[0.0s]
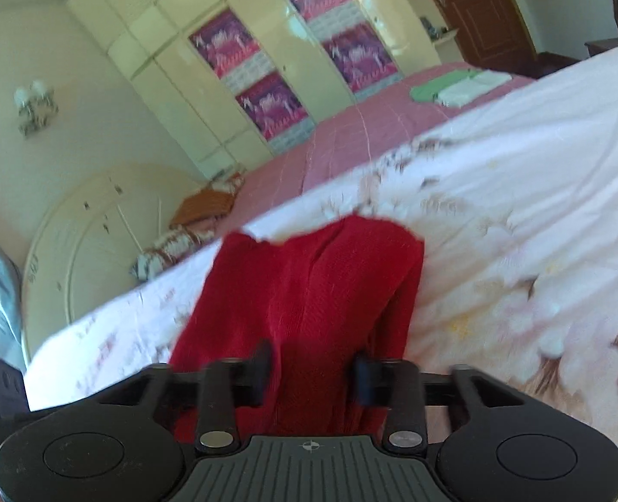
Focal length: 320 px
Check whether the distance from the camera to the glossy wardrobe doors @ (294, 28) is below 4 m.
yes
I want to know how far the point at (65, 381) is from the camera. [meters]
Looks like 0.465 m.
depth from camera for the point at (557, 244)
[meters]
0.147 m or so.
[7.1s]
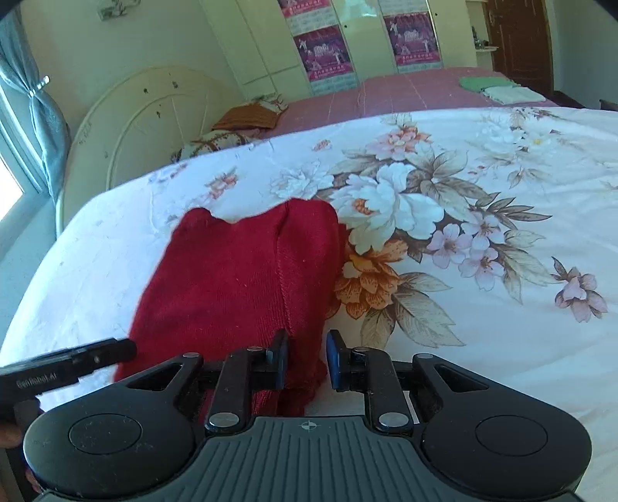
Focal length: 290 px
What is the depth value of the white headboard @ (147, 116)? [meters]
1.092 m from the camera.
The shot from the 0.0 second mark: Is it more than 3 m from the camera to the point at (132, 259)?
no
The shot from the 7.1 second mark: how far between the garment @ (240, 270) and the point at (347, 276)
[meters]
0.082 m
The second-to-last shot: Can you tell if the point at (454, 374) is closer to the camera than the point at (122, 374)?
yes
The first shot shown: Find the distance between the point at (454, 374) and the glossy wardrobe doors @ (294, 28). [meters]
About 2.327 m.
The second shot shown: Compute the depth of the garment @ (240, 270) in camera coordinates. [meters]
Roughly 0.194 m from the viewpoint.
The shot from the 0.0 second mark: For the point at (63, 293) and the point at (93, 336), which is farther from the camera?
The point at (63, 293) is further away.
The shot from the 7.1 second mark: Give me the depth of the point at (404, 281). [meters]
Roughly 0.200 m.
